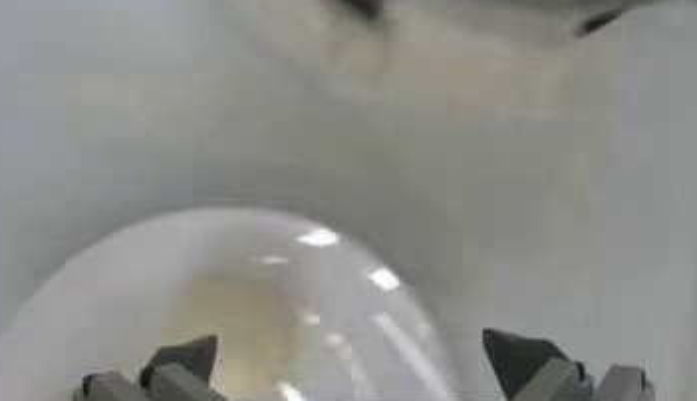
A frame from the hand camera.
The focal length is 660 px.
Q: Which is further into the scene, the spot at pixel (304, 106) or the spot at pixel (6, 320)?
a. the spot at pixel (6, 320) b. the spot at pixel (304, 106)
A: b
Q: i need the depth for the spot at pixel (54, 360)
a. 30.9 in b. 15.4 in c. 62.1 in
A: b
Q: Say the depth of the spot at pixel (682, 312).
a. 11.6 in b. 21.2 in
A: b
Q: What's the spatial distance between the spot at pixel (445, 296) and the spot at pixel (223, 199)?
a. 14.7 in b. 3.2 in c. 1.5 in d. 6.9 in
A: d
Q: Okay, the spot at pixel (578, 318) versus the spot at pixel (223, 199): which one's closer to the camera?
a. the spot at pixel (578, 318) b. the spot at pixel (223, 199)
A: b
Q: Measure the straight-line distance from the spot at pixel (6, 320) to the spot at pixel (682, 312).
a. 9.8 in b. 19.7 in
A: b
